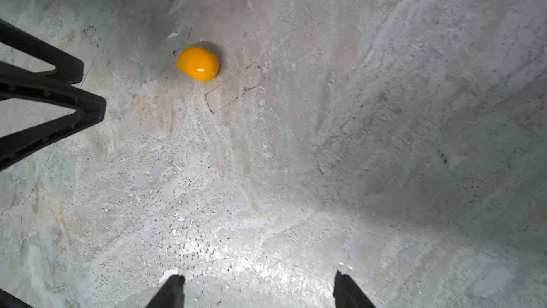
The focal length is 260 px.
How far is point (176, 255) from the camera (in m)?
0.230
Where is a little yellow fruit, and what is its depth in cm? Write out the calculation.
Position in the image: (196, 62)
Endpoints: (180, 54), (217, 72)
Span in the image = √((217 - 180)² + (72 - 54)²) = 41 px
True span ≈ 3.6 cm
Distance from the camera = focal length · true span / span in the image = 260 · 3.6 / 41 = 22.8 cm
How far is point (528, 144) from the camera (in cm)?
16.0
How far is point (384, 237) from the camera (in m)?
0.180
